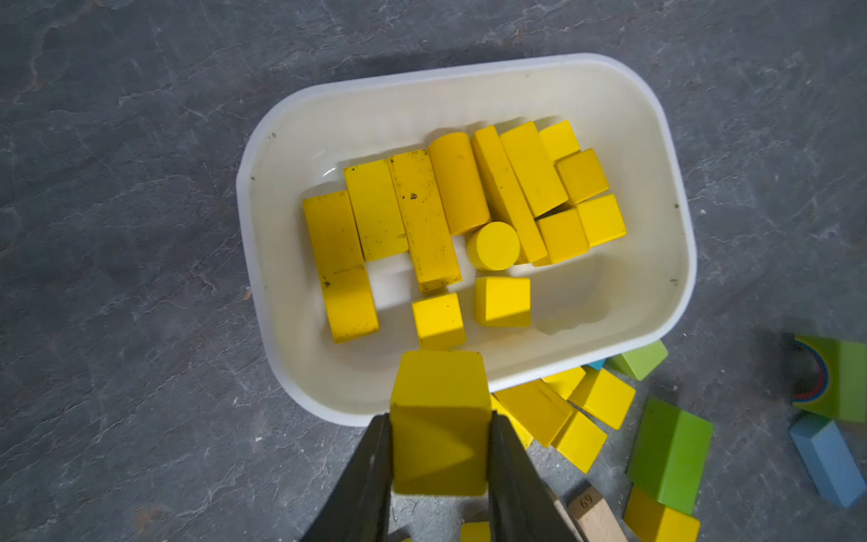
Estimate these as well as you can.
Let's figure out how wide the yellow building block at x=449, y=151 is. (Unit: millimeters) around 28mm
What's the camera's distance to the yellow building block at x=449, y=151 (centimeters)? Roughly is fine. around 20cm
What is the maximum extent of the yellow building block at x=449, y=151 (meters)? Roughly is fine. around 0.06m
